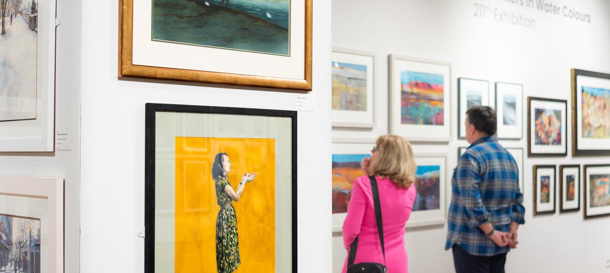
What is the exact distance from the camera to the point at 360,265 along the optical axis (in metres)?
3.07

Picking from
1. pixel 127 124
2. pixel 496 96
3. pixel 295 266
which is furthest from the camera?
pixel 496 96

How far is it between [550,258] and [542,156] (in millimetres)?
1026

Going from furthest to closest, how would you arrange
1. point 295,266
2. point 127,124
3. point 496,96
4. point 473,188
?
point 496,96 → point 473,188 → point 295,266 → point 127,124

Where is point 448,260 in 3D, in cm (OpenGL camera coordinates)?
(120, -104, -466)

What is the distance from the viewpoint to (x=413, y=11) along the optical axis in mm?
4503

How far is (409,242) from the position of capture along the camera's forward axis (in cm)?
437

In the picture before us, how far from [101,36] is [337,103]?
8.90ft

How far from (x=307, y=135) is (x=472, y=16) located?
3.78 metres

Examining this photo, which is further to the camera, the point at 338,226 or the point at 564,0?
the point at 564,0

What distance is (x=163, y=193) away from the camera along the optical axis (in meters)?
1.36

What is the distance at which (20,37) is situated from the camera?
4.86 feet

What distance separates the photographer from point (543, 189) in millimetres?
5452

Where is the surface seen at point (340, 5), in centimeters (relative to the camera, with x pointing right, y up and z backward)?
(26, 93, -404)

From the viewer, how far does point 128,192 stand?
52.4 inches

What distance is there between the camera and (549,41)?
5655 millimetres

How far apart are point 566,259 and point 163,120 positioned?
5448 millimetres

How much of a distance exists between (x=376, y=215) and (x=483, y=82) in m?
2.39

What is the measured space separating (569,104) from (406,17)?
246cm

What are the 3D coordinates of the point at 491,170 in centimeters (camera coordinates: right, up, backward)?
(116, -21, -349)

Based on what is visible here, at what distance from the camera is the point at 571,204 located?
227 inches

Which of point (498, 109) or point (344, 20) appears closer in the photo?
point (344, 20)
